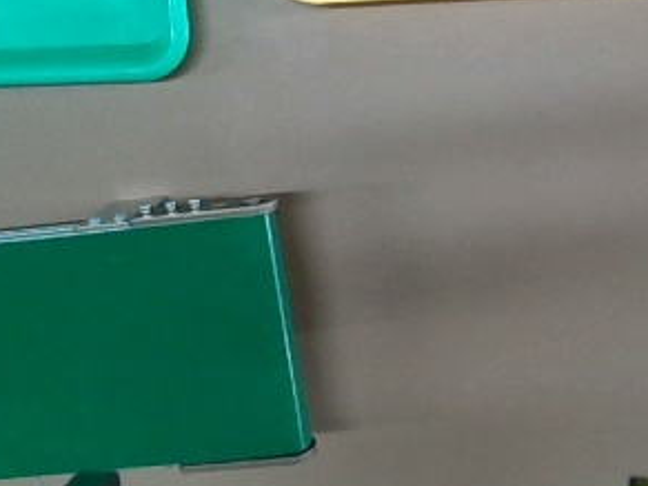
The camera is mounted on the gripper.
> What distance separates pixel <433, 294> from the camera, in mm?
563
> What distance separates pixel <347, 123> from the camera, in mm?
539
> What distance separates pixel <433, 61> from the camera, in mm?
519
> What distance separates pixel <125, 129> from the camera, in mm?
563
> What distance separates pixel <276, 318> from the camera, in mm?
512
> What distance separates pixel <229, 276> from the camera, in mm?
508
